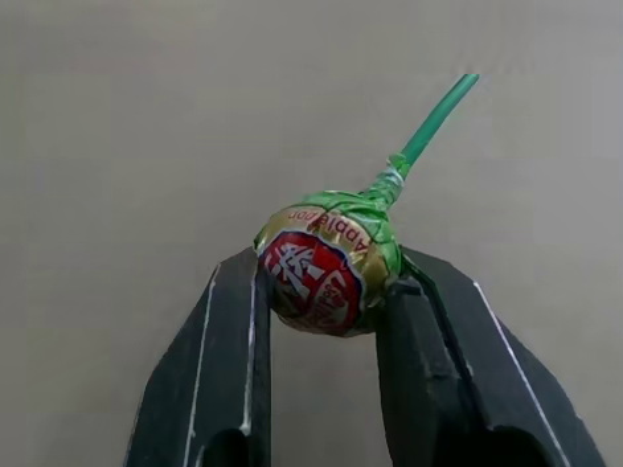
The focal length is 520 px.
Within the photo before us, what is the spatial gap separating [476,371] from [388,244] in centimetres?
2.8

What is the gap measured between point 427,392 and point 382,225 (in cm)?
3.2

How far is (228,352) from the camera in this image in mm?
66

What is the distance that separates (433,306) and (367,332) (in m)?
0.02

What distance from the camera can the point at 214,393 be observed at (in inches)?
2.43

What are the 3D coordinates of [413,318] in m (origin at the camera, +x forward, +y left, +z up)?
(0.074, -0.014, -0.012)

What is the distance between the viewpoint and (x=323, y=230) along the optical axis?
3.32 inches

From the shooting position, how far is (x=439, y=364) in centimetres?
6.6

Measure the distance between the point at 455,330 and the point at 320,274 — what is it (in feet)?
0.08

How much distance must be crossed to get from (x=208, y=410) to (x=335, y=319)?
0.03 m

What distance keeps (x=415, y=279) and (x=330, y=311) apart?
0.01m

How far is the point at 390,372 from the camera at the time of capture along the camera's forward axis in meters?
0.08

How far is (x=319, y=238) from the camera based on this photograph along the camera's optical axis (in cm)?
8.4

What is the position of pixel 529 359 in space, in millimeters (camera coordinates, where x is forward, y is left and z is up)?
(67, -27, -16)

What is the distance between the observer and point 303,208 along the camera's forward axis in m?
0.09

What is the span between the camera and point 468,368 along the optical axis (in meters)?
0.07

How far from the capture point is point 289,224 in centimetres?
8.7

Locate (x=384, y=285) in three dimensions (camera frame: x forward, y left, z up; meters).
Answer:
(0.085, -0.012, -0.008)
